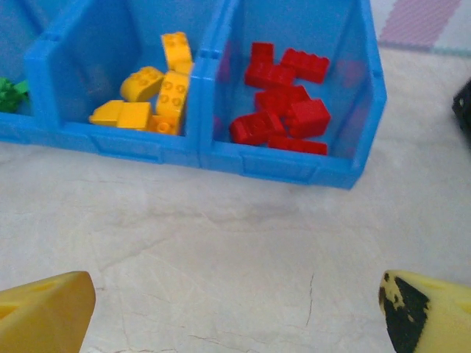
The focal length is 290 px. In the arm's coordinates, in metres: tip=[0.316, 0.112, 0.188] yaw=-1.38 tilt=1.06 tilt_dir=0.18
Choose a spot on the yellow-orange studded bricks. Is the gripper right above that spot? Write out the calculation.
Yellow-orange studded bricks: at (171, 94)
Going straight down, the gripper lands at: (231, 339)
Gap right in the picture ≈ -0.070 m
Gap up in the picture ≈ 0.245 m
Picture right, in the arm's axes = (cos(yaw), sin(yaw)) = (cos(-1.38), sin(-1.38)) = (0.190, -0.982)
Picture up, in the arm's axes = (-sin(yaw), cos(yaw)) = (0.982, 0.190)
Move = gap right * picture right + gap up * picture up = -0.070 * (0.190, -0.982) + 0.245 * (0.982, 0.190) = (0.227, 0.115) m
Target = tip + move = (0.316, 0.112) + (0.227, 0.115) = (0.543, 0.227) m
Distance to move = sqrt(0.227^2 + 0.115^2) = 0.254 m
Lined up (within 0.02 m)? 0.254 >= 0.02, so no
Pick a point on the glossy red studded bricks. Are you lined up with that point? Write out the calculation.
Glossy red studded bricks: at (283, 110)
Going straight down, the gripper lands at: (231, 339)
Gap right in the picture ≈ 0.062 m
Gap up in the picture ≈ 0.236 m
Picture right, in the arm's axes = (cos(yaw), sin(yaw)) = (cos(-1.38), sin(-1.38)) = (0.190, -0.982)
Picture up, in the arm's axes = (-sin(yaw), cos(yaw)) = (0.982, 0.190)
Move = gap right * picture right + gap up * picture up = 0.062 * (0.190, -0.982) + 0.236 * (0.982, 0.190) = (0.244, -0.016) m
Target = tip + move = (0.316, 0.112) + (0.244, -0.016) = (0.560, 0.096) m
Distance to move = sqrt(0.244^2 + (-0.016)^2) = 0.245 m
Lined up (within 0.02 m)? 0.245 >= 0.02, so no
